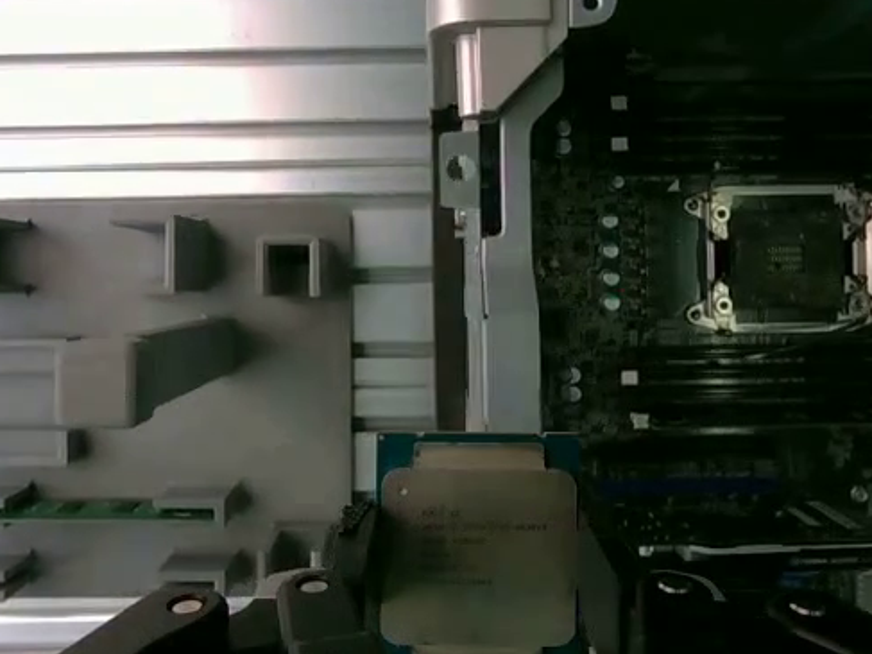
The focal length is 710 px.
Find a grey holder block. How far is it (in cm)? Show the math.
Position in the image: (190, 262)
Endpoints: (166, 221), (172, 295)
Size in the image = √((172 - 166)² + (295 - 221)²) = 74 px
Real size ≈ 3.5 cm
Depth = focal length × real size / size in the image = 710 × 3.5 / 74 = 33.6 cm
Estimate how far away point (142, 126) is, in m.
0.385
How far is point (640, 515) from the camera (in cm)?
32.4
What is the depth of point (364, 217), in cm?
38.4
